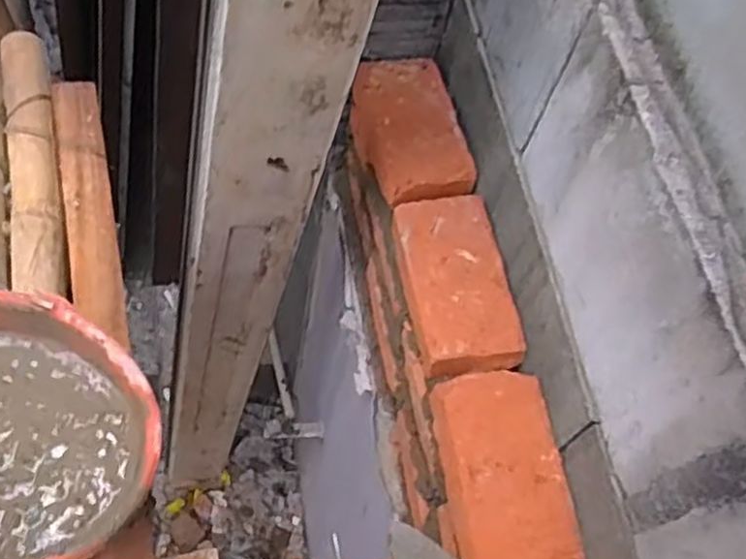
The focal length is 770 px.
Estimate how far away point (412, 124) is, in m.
0.929
